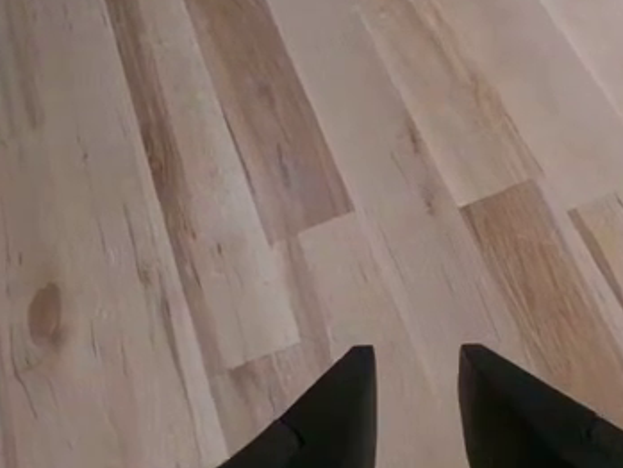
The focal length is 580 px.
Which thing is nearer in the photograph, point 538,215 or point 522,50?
point 538,215

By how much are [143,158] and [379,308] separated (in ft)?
0.490

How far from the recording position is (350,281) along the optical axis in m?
0.264

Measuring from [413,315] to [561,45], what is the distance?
0.164 meters

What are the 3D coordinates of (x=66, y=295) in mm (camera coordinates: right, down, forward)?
(-117, 30, 290)

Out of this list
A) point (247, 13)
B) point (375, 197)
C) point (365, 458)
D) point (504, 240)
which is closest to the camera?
point (365, 458)

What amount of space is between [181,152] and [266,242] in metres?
0.072

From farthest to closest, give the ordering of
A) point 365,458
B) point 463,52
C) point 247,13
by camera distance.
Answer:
point 247,13
point 463,52
point 365,458

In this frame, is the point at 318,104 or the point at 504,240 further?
the point at 318,104

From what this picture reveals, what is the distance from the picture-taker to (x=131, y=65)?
0.344 m

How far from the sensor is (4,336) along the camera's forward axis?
0.940 feet

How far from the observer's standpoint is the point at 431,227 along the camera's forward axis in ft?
0.877

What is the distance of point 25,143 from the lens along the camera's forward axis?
1.095ft

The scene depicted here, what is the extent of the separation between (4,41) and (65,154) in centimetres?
9.9

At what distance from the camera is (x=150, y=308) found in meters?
0.278

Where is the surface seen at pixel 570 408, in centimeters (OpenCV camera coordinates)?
(3.4, 2.3, 7.3)

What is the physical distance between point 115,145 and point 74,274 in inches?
2.87

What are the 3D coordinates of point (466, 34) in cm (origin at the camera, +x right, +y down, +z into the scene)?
(8.3, -10.6, 30.9)

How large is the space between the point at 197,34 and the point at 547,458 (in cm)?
32.6

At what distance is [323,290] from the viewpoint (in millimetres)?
265

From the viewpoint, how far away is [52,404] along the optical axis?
0.878 ft

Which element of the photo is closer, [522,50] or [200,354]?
[200,354]

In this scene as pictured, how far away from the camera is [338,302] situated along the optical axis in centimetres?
26.1
